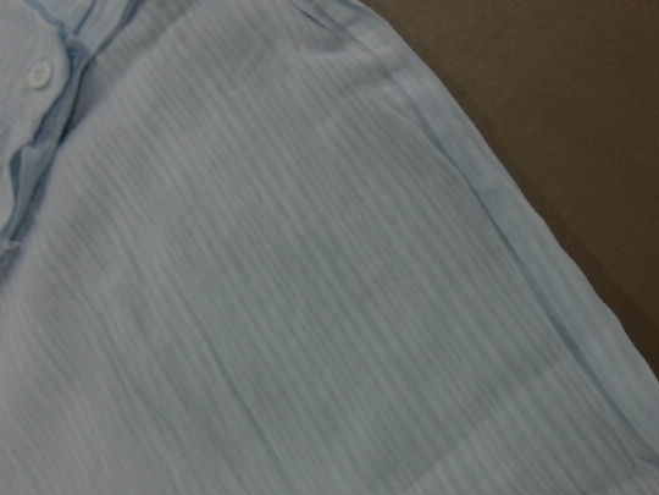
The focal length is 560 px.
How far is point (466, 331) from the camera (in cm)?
19.4
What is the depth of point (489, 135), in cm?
20.1
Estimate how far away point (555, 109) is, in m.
0.20
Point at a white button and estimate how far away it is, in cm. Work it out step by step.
Pixel: (39, 76)
Endpoints: (32, 87), (48, 63)
Size in the image = sqrt((48 - 32)^2 + (87 - 63)^2) = 29 px
Physical size: about 1.3 cm
Distance from the camera = focal length * physical size / size in the image = 560 * 1.3 / 29 = 25.1 cm
